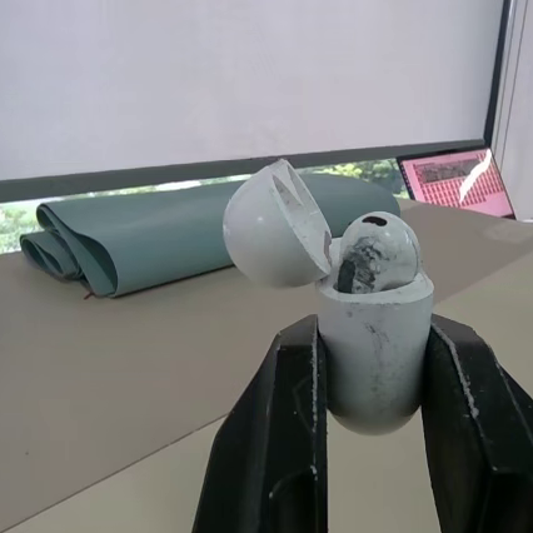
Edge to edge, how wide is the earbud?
1.3 centimeters
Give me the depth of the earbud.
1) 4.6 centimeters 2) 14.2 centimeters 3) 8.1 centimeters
3
